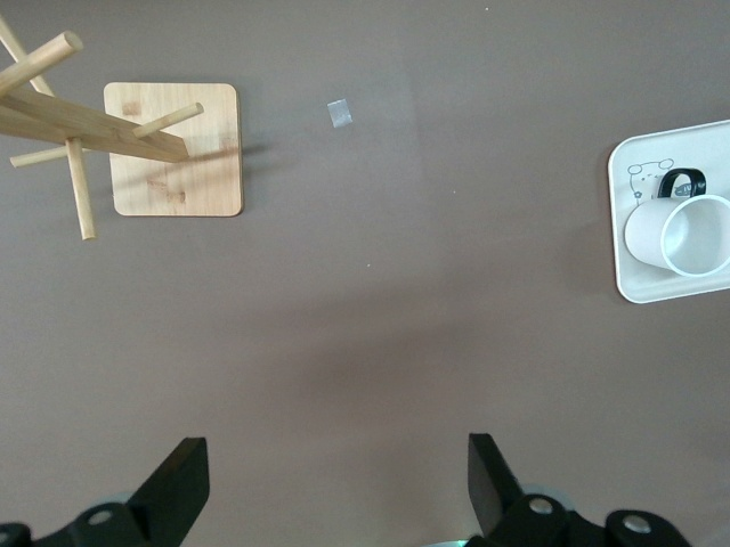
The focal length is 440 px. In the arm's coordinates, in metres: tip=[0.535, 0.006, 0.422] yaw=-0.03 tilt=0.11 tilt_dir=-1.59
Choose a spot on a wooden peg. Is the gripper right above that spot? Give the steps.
Wooden peg: at (196, 108)
Spot straight below the gripper: (360, 261)
Gap right in the image ≈ -0.138 m
Gap up in the image ≈ 0.168 m
Image right, in the arm's axes = (cos(yaw), sin(yaw)) = (cos(-0.03), sin(-0.03)) = (1.000, -0.030)
Image up, in the arm's axes = (-sin(yaw), cos(yaw)) = (0.030, 1.000)
Move = gap right * image right + gap up * image up = -0.138 * (1.000, -0.030) + 0.168 * (0.030, 1.000) = (-0.133, 0.172) m
Goal = tip + move = (0.535, 0.006) + (-0.133, 0.172) = (0.402, 0.178) m
Length of the move = sqrt((-0.133)^2 + 0.172^2) = 0.217 m
Lined up (within 0.02 m)? 0.217 >= 0.02, so no
